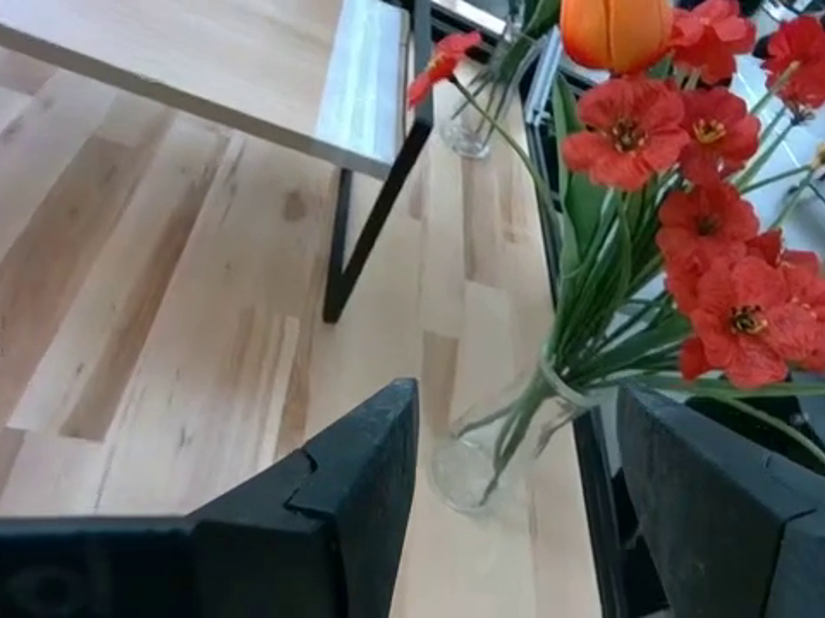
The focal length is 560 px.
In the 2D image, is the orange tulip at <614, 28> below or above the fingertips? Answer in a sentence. In the 2D image, the orange tulip at <614, 28> is above the fingertips.
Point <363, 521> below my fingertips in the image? Yes.
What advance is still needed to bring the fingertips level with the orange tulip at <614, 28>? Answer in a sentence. Moving straight along its axis, the tool tip reaches the level of the orange tulip at <614, 28> after 3.7 inches.
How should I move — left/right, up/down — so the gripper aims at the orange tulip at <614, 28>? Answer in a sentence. Before approaching the orange tulip at <614, 28>, the arm must first move 1.3 inches right and 3.1 inches up.
